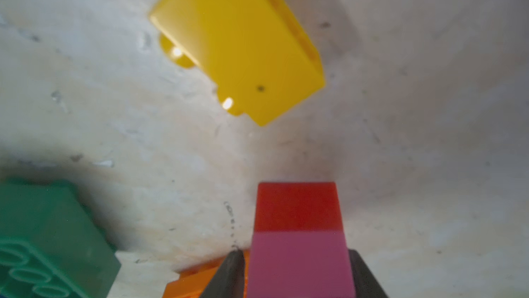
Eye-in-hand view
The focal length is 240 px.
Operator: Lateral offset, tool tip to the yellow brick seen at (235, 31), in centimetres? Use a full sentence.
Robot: With respect to the gripper tips, the lateral displacement of the yellow brick seen at (235, 31) is 1.3 centimetres left.
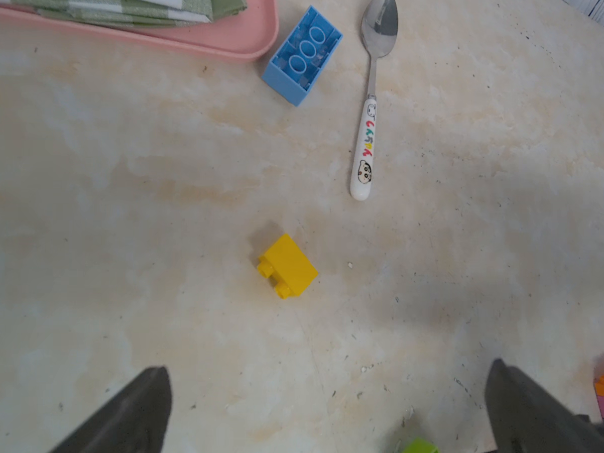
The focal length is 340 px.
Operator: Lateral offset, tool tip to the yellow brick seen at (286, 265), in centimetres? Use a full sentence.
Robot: With respect to the gripper tips, the lateral displacement of the yellow brick seen at (286, 265) is 2.1 centimetres left.
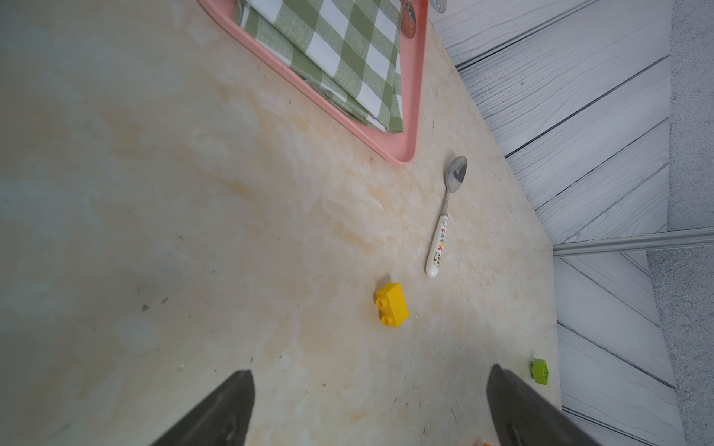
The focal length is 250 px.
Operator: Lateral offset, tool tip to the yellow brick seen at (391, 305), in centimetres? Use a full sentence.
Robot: With respect to the gripper tips, the lateral displacement of the yellow brick seen at (391, 305) is 2.3 centimetres right.
